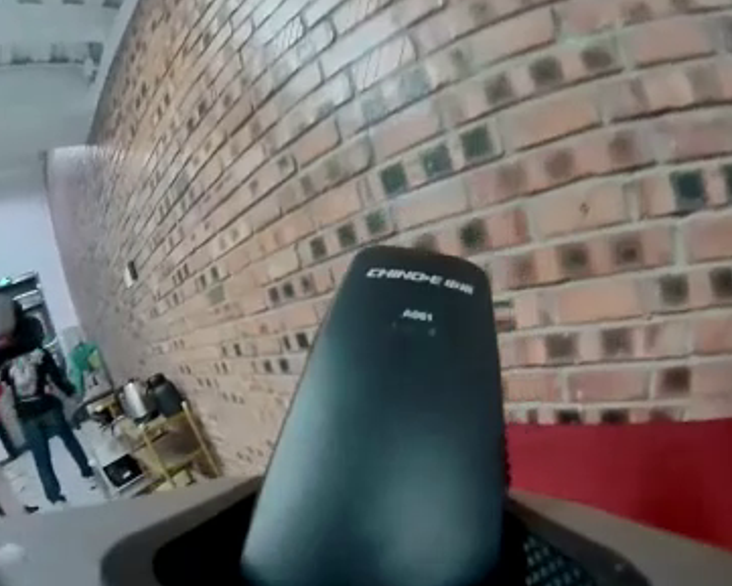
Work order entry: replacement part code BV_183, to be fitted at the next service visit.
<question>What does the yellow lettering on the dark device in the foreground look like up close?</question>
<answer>The lettering is white, not yellow.</answer>
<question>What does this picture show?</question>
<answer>A dark, rounded device with white lettering stands upright in the foreground before a patterned brick wall, with a person and some cluttered items in the background at left.</answer>
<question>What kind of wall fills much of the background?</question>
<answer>A brick wall</answer>
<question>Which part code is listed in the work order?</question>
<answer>The part code listed is BV_183.</answer>
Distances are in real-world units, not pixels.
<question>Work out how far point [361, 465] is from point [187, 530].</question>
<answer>2 inches.</answer>
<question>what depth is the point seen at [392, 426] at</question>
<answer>4 inches.</answer>
